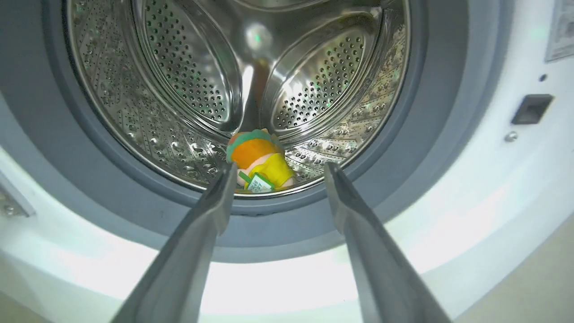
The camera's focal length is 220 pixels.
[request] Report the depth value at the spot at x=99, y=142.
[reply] Close to 21.8 centimeters.
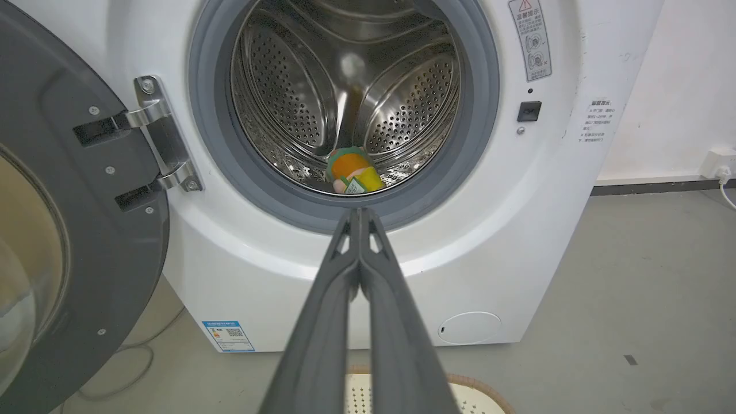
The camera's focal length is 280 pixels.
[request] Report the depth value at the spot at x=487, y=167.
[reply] Close to 35.2 centimeters.
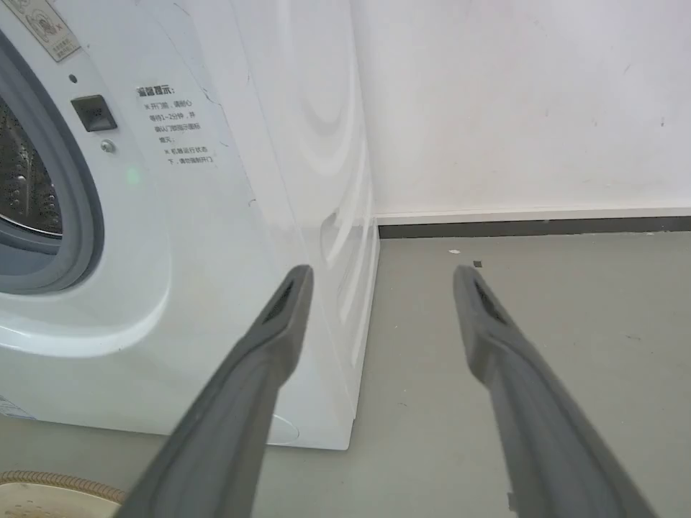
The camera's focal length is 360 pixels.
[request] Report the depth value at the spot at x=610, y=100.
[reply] Close to 59.7 centimeters.
